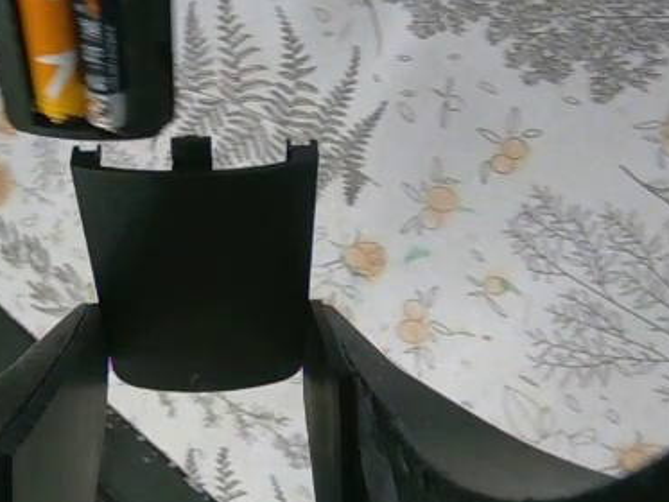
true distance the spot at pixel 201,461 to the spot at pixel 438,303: 15.4 centimeters
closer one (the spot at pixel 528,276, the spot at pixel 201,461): The spot at pixel 528,276
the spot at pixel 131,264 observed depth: 12.8 centimeters
